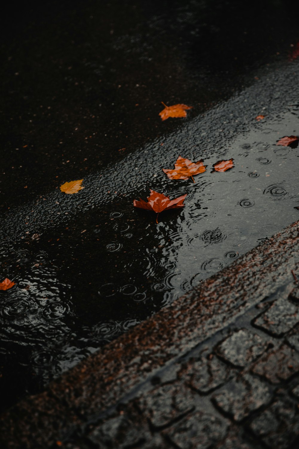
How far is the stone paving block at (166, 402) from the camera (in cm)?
306.4
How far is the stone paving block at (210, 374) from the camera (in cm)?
309.7
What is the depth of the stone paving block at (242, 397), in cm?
305.7
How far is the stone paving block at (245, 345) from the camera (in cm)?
313.0
